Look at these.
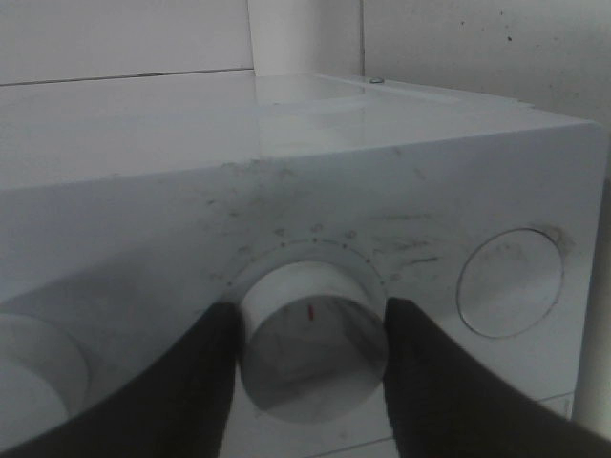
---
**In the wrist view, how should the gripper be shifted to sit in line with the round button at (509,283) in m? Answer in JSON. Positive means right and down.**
{"right_m": 0.060, "down_m": -0.002}

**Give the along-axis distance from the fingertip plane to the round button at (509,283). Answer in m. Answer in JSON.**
{"result_m": 0.022}

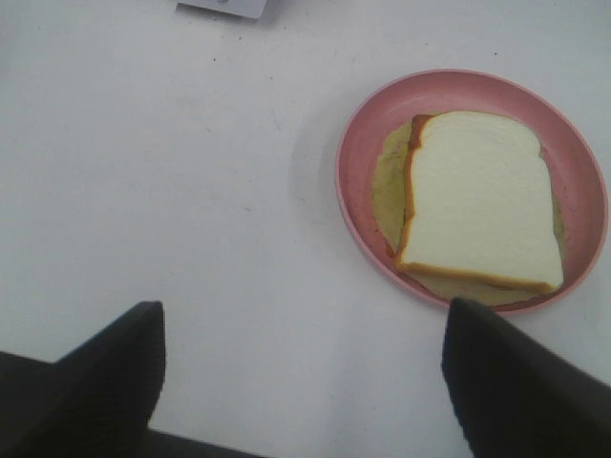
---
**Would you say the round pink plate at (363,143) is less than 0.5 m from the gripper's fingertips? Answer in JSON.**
{"result": true}

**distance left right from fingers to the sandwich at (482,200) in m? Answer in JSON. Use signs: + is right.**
{"right_m": 0.128}

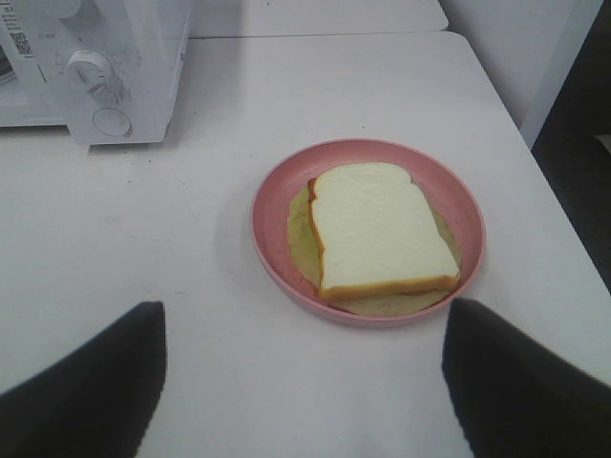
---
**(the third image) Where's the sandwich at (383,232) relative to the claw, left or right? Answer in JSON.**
{"result": "right"}

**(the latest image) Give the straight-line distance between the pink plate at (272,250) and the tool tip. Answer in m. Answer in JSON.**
{"result_m": 0.303}

